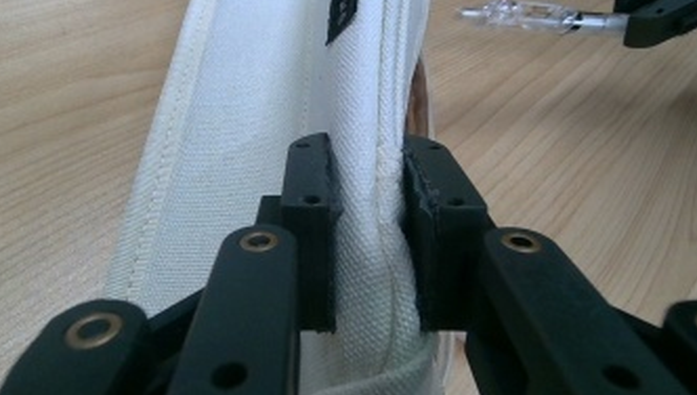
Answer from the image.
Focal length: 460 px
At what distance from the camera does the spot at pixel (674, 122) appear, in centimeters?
29.7
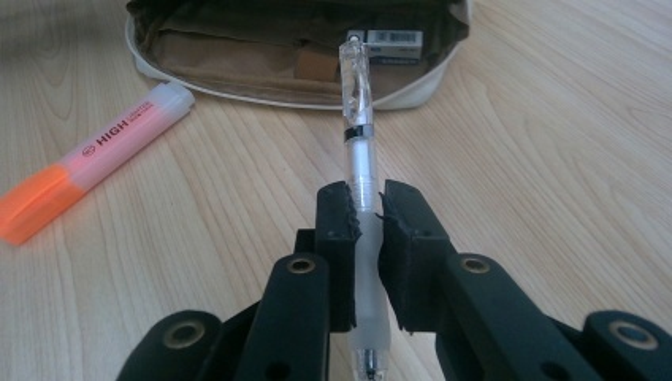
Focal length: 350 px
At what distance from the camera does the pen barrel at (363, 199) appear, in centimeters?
9.3
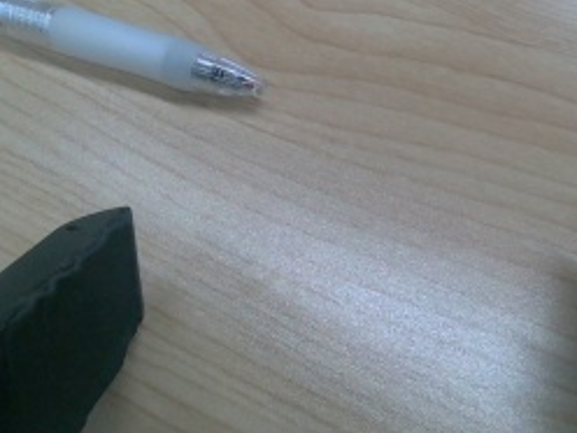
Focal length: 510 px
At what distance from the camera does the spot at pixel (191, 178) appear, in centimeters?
11.6
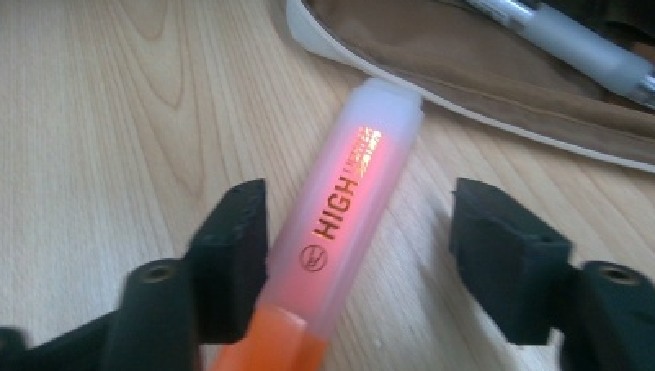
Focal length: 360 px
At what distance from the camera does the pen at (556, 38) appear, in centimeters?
12.0
